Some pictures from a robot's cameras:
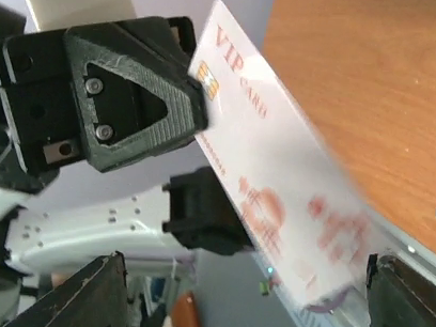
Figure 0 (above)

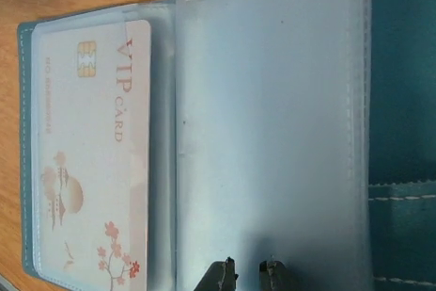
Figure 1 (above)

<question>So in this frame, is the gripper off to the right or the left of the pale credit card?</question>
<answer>right</answer>
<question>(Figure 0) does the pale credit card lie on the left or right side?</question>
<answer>right</answer>
